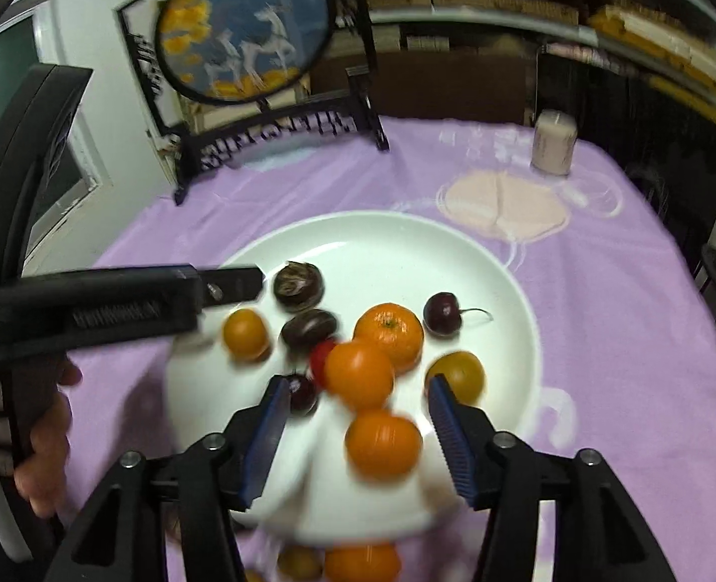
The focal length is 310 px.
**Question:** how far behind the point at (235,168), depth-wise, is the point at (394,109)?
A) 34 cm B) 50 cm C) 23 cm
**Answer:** B

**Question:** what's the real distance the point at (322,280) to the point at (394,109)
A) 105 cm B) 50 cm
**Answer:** A

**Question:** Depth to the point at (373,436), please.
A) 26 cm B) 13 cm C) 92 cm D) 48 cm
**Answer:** B

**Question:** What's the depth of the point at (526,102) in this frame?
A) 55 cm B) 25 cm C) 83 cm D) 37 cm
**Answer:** C

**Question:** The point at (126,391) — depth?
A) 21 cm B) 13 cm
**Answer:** A

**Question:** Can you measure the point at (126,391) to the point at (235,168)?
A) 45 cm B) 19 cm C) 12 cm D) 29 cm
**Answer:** A

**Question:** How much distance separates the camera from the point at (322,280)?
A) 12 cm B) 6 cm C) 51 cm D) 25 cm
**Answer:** D

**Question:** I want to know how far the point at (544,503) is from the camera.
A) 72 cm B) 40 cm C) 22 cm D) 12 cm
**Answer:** D

